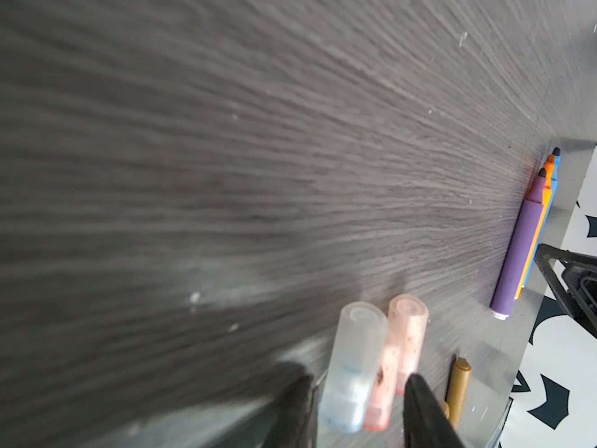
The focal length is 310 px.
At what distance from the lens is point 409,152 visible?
0.320 feet

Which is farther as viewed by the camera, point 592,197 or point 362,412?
point 592,197

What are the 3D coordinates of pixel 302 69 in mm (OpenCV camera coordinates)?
(1, -31, 65)

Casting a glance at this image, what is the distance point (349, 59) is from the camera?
7.1 cm

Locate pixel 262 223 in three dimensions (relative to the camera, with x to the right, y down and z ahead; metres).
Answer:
(-0.007, 0.000, 0.070)

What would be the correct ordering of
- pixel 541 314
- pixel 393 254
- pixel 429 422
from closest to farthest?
pixel 429 422
pixel 393 254
pixel 541 314

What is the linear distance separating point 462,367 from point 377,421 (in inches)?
5.00

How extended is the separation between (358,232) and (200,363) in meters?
0.051

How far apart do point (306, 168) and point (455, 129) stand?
76mm

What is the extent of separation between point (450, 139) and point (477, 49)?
3.4 cm

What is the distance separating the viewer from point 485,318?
0.241 metres

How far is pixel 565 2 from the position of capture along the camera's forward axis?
156mm

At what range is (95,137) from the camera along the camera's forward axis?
0.049 m

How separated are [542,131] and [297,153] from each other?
233 mm

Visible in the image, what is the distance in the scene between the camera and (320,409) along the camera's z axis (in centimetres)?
10.1

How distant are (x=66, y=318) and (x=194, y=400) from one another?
0.106ft

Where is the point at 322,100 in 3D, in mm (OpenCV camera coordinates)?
(6, -27, 70)

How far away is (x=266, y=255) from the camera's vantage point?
7.4cm

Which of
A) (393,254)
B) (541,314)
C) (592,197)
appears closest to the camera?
(393,254)

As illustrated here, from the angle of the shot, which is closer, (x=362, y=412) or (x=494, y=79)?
(x=362, y=412)

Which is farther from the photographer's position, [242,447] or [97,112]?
[242,447]

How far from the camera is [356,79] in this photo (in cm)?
7.4

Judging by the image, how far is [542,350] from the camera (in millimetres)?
604
